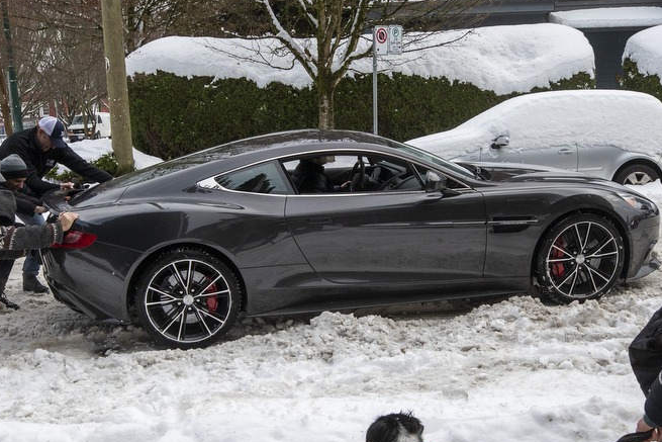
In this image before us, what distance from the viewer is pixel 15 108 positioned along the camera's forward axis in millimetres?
20480

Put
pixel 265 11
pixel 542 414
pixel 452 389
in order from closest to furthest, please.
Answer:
1. pixel 542 414
2. pixel 452 389
3. pixel 265 11

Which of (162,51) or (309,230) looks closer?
(309,230)

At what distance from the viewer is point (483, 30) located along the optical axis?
2088cm

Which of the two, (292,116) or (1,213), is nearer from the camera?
(1,213)

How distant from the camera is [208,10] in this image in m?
20.0

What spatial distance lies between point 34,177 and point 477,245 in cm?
435

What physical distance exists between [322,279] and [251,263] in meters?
0.52

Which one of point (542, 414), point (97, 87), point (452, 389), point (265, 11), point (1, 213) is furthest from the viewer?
point (97, 87)

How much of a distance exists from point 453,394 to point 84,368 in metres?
2.39

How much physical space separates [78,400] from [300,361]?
137 centimetres

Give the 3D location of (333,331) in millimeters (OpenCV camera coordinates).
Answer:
(18, 768, 6341)

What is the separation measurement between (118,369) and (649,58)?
735 inches

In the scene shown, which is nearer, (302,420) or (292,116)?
(302,420)

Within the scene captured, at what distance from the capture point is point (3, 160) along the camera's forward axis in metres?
7.98

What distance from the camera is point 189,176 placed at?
660 cm

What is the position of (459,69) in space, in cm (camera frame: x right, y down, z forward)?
(275, -319, 1987)

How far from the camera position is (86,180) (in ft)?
30.4

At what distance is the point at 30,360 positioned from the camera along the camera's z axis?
600 cm

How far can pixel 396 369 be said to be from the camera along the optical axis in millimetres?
5509

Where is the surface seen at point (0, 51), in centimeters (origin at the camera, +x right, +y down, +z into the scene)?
(-1058, -537, 3110)

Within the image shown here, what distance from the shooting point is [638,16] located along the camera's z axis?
27.1 metres

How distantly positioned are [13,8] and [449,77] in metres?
14.3
